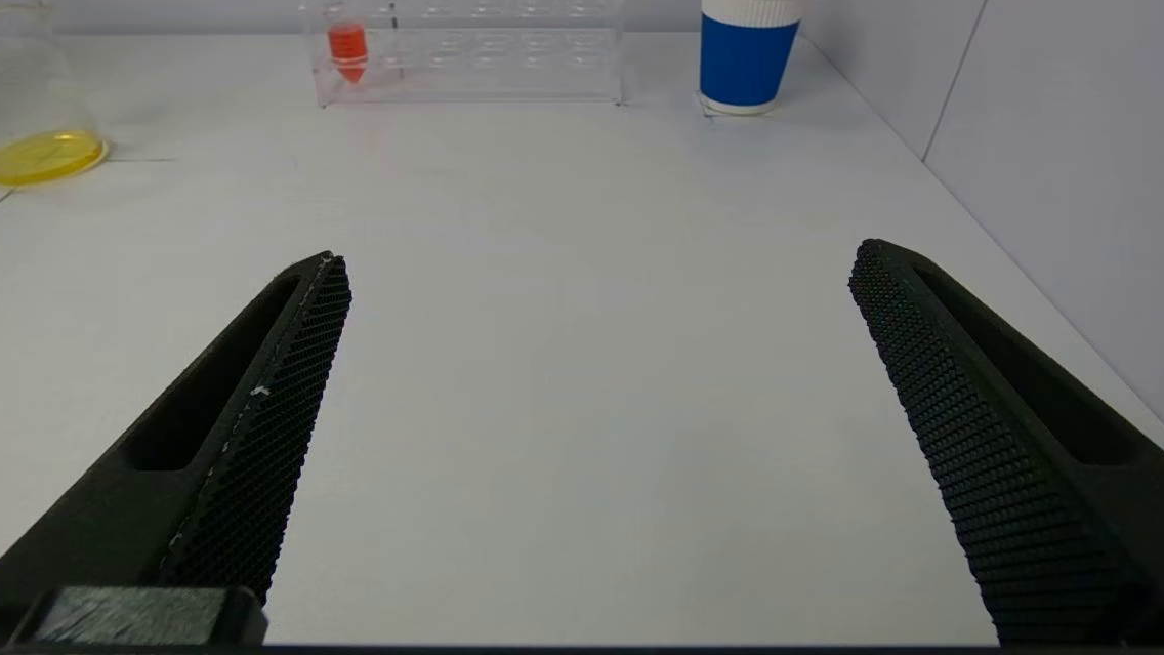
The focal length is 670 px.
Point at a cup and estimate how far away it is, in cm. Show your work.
Location: (751, 17)
Edges: (701, 38), (792, 41)
Span in pixels = √((792 − 701)² + (41 − 38)²) = 91 px
True span ≈ 6.3 cm
Distance = focal length × true span / span in pixels = 670 × 6.3 / 91 = 46.4 cm
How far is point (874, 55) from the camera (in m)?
0.51
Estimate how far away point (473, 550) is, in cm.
23.1
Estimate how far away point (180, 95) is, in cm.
53.9
